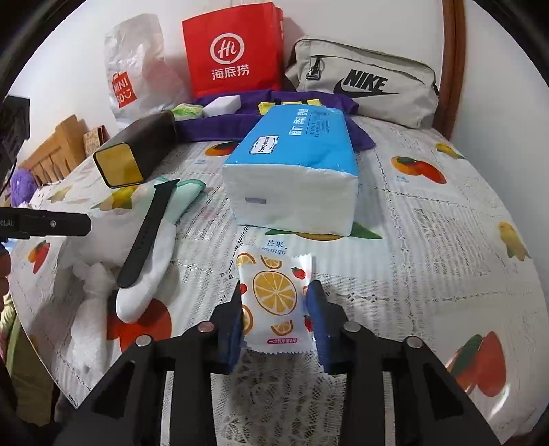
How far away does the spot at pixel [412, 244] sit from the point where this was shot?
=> 0.144 meters.
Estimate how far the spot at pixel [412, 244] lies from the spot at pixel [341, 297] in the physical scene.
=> 0.079 meters.
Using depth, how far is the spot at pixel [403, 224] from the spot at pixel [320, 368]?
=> 0.134 meters.
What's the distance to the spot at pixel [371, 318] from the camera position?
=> 0.109 meters.
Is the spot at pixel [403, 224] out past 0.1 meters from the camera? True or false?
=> True.
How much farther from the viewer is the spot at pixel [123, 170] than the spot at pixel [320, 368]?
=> 0.117 meters.
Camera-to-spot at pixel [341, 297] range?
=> 0.120 meters.
